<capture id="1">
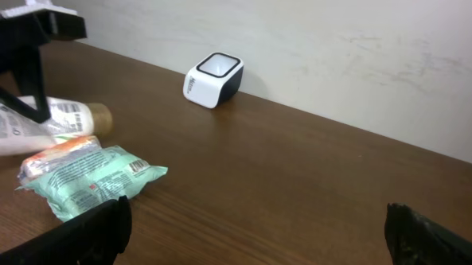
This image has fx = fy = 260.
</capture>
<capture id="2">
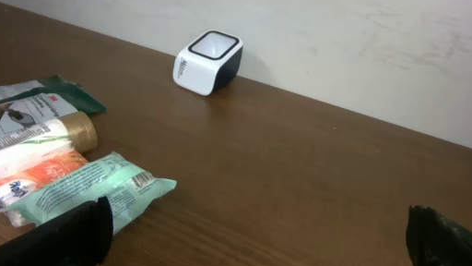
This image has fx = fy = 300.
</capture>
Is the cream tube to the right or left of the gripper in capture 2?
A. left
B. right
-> A.
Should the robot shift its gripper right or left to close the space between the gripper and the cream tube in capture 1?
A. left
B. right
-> A.
